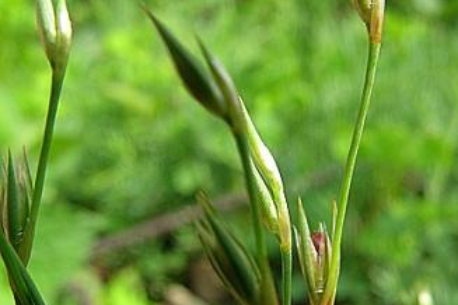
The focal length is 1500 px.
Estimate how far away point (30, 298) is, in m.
0.073
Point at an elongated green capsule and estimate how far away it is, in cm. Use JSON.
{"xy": [269, 179], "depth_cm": 7.2}
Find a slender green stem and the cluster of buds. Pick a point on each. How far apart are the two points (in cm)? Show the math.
Slender green stem: at (352, 160), depth ≈ 7.3 cm
Cluster of buds: at (317, 269), depth ≈ 7.3 cm
Offset across the image ≈ 0.6 cm
Depth offset = 7.3 - 7.3 = 0.0 cm
Straight-line distance = √(offset across the image² + depth offset²) = √(0.6² + 0.0²) = 0.6 cm
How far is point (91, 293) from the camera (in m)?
0.210
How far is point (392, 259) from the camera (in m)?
0.212
